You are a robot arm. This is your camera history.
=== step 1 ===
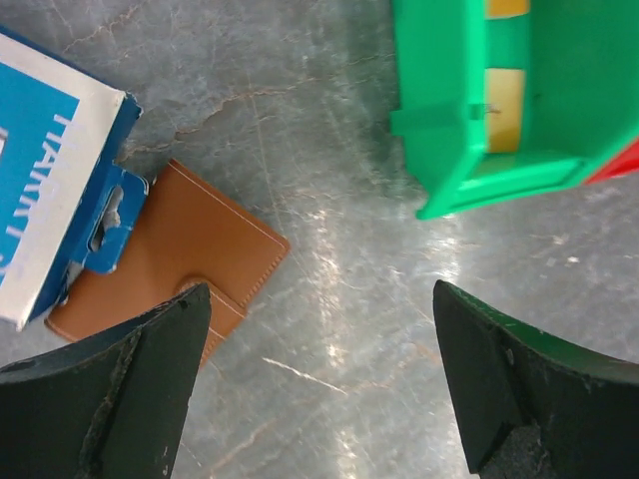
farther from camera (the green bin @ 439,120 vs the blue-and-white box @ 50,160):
the green bin
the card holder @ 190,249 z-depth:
20.3 cm
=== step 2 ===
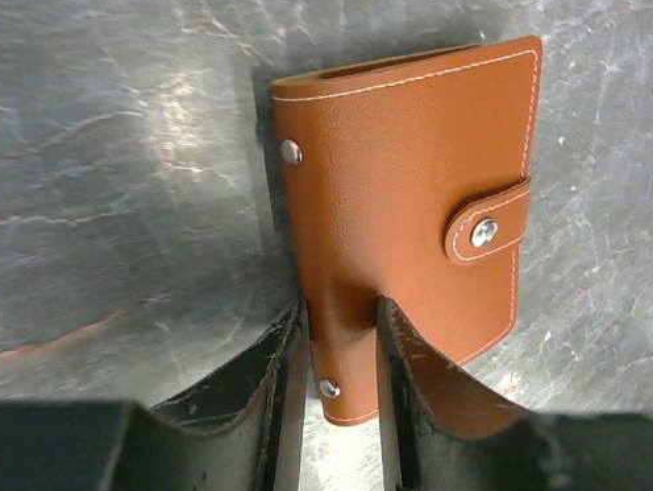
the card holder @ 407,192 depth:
13.5 cm
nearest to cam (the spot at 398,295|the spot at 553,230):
the spot at 398,295
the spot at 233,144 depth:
12.4 cm
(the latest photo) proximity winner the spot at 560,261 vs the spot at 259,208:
the spot at 259,208
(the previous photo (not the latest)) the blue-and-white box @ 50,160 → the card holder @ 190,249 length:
7.2 cm
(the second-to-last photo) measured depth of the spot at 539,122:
25.9 cm
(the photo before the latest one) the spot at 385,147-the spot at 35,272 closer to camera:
the spot at 35,272
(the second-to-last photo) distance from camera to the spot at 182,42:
19.8 cm
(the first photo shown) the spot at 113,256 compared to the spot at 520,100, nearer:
the spot at 113,256
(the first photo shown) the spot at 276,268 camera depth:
23.7 cm
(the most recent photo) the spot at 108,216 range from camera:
11.4 cm
